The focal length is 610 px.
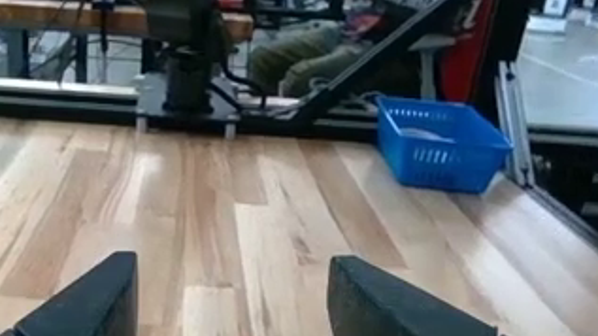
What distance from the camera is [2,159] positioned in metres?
0.581

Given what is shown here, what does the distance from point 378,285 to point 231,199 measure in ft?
1.604

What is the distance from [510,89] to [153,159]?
17.10 inches

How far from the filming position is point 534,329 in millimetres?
450

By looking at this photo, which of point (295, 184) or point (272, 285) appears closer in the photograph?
point (272, 285)

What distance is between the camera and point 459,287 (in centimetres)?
49.0

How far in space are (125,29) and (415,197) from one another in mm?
1063

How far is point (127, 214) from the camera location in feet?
1.686

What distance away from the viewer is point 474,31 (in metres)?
0.787

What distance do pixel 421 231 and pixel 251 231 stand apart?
0.157 m

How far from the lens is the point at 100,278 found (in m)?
0.089

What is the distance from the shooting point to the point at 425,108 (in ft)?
2.522

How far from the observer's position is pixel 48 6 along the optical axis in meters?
1.476

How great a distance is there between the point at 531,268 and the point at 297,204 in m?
0.201

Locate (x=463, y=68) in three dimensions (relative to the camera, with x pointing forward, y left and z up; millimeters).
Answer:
(816, -198, 123)

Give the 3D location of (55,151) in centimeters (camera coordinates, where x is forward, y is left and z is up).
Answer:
(62.4, 26.1, 1.8)

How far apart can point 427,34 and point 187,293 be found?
474mm

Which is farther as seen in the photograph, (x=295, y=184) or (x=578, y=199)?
(x=578, y=199)

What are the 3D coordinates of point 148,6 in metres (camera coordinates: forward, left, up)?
(0.681, 0.172, 0.184)

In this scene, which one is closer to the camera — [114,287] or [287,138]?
[114,287]

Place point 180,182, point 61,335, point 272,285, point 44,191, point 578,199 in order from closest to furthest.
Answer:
point 61,335 < point 272,285 < point 44,191 < point 180,182 < point 578,199

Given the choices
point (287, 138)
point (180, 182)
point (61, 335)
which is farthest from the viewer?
point (287, 138)

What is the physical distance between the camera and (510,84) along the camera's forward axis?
790 mm
